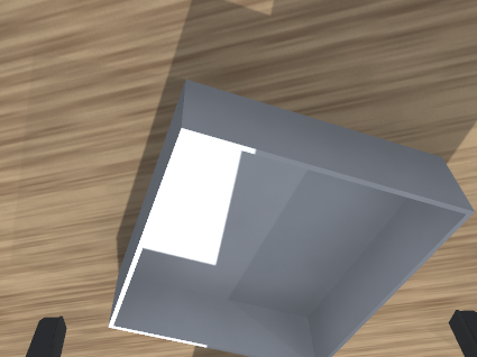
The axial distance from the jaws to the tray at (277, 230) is 12.1 cm.
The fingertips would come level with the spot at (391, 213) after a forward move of 11.8 cm.
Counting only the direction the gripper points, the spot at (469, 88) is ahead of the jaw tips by 12.1 cm.
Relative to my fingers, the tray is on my right.
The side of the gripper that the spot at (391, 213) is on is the right.
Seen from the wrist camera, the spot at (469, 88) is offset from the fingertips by 11.2 cm right.
